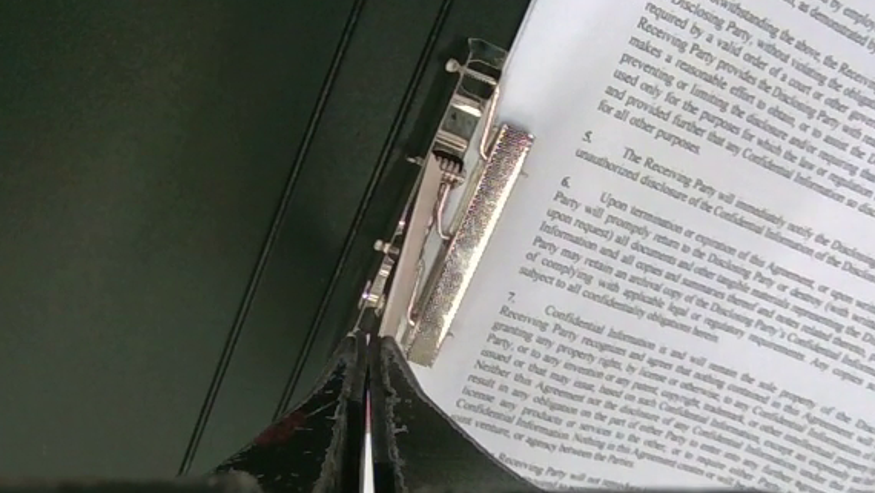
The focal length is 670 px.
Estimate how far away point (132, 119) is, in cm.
15.8
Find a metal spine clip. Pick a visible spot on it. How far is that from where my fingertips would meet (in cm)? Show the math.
Where the fingertips would meet: pixel (369, 349), depth ≈ 14.9 cm
Metal spine clip: pixel (416, 287), depth ≈ 18.2 cm
Forward = object depth − fingertip depth = 18.2 − 14.9 = 3.3 cm
Right of the fingertips ≈ 1.2 cm
Down from the fingertips ≈ -1.2 cm
Straight-line distance = √(forward² + right² + down²) = √(3.3² + 1.2² + (-1.2)²) = 3.7 cm
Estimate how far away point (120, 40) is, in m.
0.15
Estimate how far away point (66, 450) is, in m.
0.18
